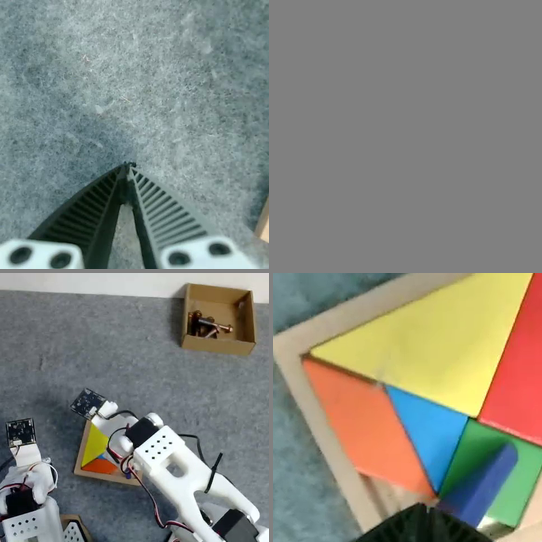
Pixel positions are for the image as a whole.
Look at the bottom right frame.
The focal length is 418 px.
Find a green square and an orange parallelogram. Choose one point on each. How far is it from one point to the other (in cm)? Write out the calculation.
Green square: pixel (520, 481), depth ≈ 17.1 cm
Orange parallelogram: pixel (366, 429), depth ≈ 16.6 cm
Difference across the image ≈ 6.5 cm
Depth difference = 17.1 - 16.6 = 0.5 cm
Distance = √(difference across the image² + depth difference²) = √(6.5² + 0.5²) = 6.5 cm
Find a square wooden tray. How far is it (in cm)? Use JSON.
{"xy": [288, 365], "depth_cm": 16.1}
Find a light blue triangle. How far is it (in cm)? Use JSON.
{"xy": [431, 429], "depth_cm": 16.6}
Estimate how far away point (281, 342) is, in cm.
15.9
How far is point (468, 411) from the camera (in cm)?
16.5
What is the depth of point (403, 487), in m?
0.171
